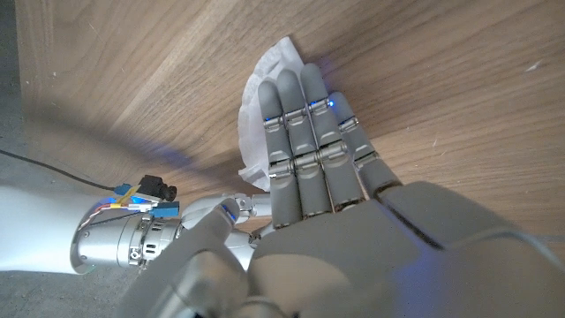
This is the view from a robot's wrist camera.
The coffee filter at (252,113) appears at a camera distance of 16 centimetres.
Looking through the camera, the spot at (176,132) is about 24 centimetres away.
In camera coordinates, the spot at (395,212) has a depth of 6 centimetres.
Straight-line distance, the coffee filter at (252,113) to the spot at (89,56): 16 centimetres.
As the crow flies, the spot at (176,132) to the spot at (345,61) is 20 centimetres.
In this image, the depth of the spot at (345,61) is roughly 13 centimetres.
